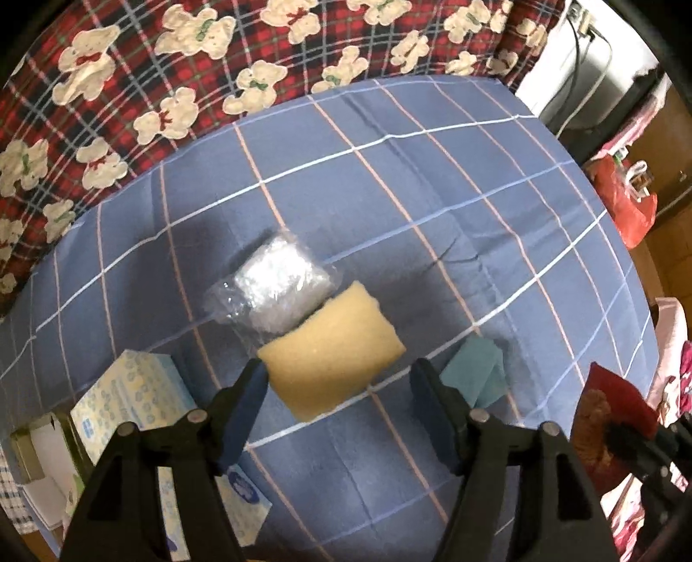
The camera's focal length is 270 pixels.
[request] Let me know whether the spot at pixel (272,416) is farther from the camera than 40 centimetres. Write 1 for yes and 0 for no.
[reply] 0
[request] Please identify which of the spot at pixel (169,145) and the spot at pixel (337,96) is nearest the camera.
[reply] The spot at pixel (169,145)
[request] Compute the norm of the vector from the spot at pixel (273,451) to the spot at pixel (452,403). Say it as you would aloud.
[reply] Thirteen centimetres
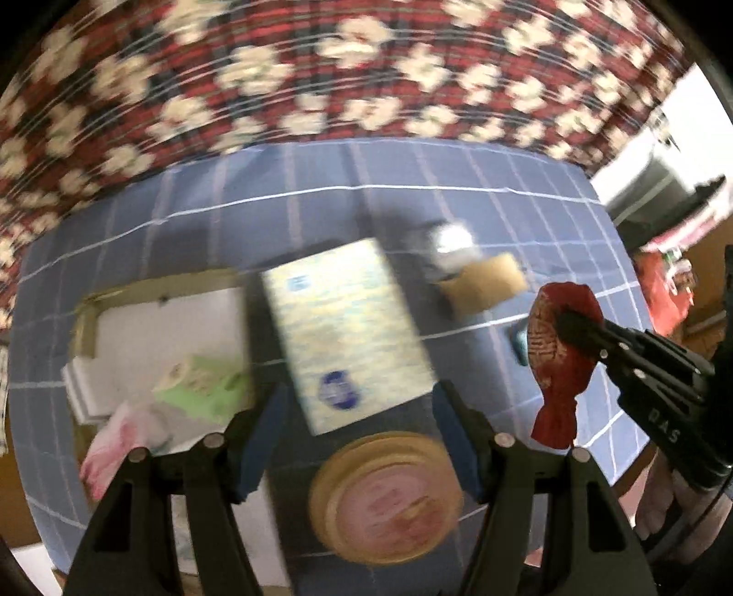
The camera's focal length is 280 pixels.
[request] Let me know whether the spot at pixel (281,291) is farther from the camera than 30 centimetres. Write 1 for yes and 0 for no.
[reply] 0
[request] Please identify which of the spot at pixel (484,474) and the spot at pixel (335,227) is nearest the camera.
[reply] The spot at pixel (484,474)
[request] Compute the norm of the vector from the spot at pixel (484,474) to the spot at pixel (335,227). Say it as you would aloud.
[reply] Twenty-seven centimetres
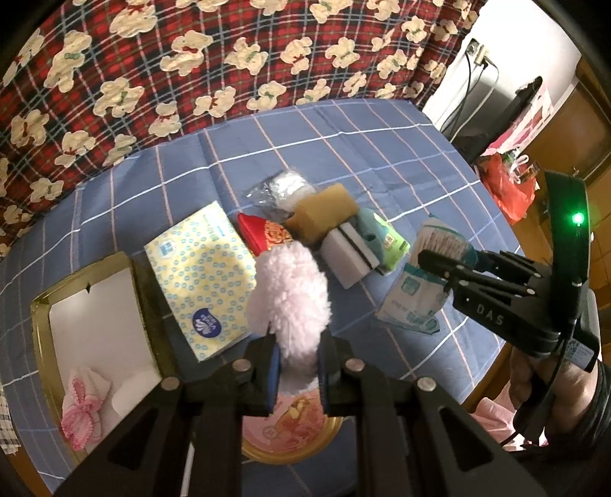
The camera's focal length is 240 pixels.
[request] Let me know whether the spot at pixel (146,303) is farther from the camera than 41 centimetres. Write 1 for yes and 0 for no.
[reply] 0
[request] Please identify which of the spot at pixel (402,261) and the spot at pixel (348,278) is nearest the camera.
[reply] The spot at pixel (348,278)
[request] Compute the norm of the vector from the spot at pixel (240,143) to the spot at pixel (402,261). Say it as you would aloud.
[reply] Thirty centimetres
